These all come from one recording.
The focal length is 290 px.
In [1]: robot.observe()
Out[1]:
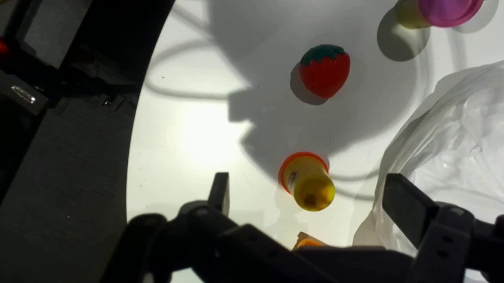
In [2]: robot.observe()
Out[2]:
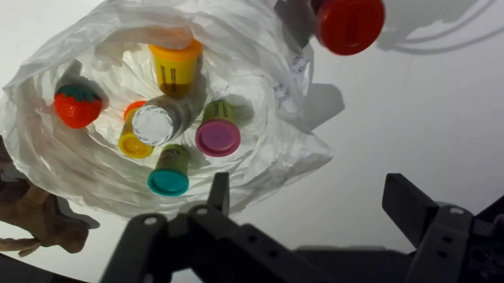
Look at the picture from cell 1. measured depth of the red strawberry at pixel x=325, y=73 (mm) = 255
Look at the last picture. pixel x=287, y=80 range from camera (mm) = 290
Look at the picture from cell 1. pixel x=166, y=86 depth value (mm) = 294
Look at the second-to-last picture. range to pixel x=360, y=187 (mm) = 320
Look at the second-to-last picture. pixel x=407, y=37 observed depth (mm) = 286
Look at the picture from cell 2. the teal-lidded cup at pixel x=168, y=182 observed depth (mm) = 367
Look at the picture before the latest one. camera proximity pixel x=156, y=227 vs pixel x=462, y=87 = pixel x=156, y=227
